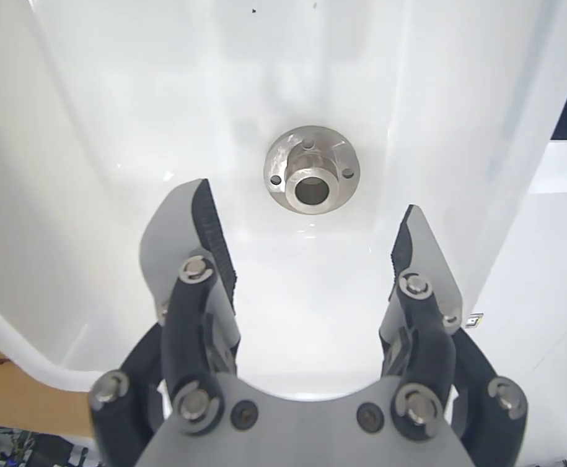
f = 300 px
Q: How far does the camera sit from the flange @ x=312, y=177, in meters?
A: 0.154 m
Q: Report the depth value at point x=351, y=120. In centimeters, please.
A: 15.5 cm
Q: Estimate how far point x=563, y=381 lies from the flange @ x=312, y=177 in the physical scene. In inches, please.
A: 116.0 in
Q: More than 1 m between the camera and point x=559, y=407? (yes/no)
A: Yes
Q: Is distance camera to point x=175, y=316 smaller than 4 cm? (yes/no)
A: No
